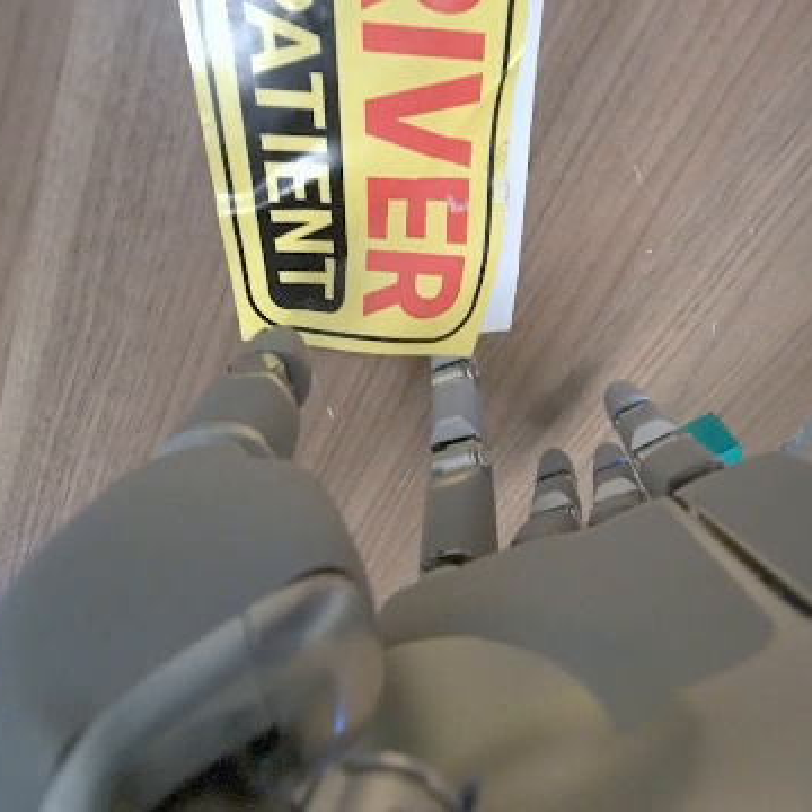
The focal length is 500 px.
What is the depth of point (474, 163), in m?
0.166
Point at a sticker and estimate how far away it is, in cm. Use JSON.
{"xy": [364, 111], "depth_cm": 16.4}
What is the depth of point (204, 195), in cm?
17.2
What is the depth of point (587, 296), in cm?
21.6
